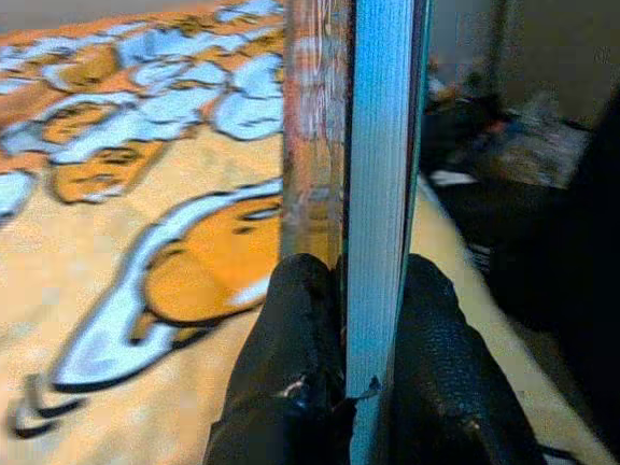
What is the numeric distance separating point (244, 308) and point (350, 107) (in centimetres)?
25.7

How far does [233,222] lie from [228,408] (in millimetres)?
317

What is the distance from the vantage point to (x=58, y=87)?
725 mm

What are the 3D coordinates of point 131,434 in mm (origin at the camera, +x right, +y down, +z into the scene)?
(-104, 118, 256)

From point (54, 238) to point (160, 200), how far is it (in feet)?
0.323

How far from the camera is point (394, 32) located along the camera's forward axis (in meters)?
0.061

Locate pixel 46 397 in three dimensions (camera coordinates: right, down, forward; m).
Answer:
(-0.164, 0.103, 0.275)

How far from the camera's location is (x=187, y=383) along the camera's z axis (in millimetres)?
270

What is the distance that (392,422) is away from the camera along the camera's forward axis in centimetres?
6.5

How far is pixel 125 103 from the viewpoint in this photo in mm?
648

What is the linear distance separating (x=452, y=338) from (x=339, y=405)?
0.062ft

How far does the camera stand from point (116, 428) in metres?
0.259

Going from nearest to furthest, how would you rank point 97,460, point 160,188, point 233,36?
1. point 97,460
2. point 160,188
3. point 233,36

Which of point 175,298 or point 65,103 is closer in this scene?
point 175,298

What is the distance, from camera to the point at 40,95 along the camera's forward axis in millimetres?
707

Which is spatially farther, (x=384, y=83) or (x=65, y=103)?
(x=65, y=103)

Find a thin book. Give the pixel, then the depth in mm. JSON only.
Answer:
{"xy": [366, 139], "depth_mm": 62}

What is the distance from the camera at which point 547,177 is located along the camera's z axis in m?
0.897
